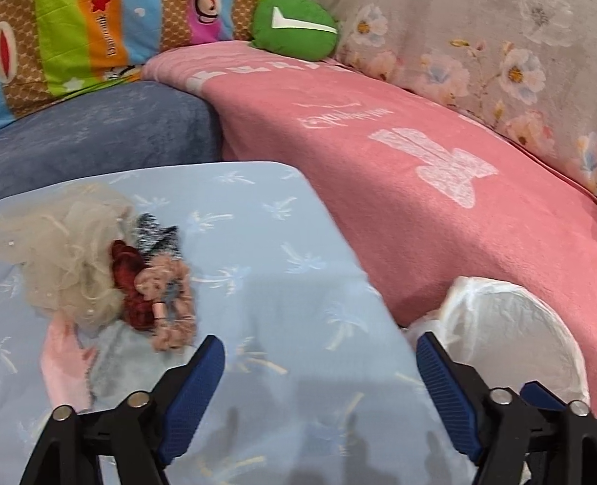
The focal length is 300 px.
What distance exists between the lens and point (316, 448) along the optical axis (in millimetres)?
177

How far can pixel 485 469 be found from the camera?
42mm

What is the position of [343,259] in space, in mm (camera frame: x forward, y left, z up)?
(326, -50, -18)

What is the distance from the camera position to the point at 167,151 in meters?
0.628

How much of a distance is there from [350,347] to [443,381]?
171mm

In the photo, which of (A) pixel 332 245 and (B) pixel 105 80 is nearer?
(A) pixel 332 245

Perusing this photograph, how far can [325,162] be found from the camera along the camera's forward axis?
471mm

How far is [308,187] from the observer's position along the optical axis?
0.424 meters

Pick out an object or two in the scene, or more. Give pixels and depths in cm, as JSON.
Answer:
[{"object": "white-lined bin", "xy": [504, 328], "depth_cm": 34.4}, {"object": "pale blue desk", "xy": [294, 241], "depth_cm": 33.4}, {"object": "pink blanket", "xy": [437, 192], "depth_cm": 39.4}]

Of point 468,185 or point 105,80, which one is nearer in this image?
point 468,185

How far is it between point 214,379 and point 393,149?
45.0cm

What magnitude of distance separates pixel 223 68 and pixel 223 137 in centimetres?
21.0

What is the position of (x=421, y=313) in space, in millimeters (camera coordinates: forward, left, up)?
(435, -192, -112)

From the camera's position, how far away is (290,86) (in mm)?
658

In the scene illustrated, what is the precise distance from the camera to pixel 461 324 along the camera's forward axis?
342mm

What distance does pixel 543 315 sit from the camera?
297mm

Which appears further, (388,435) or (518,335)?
(518,335)

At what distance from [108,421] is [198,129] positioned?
0.708m
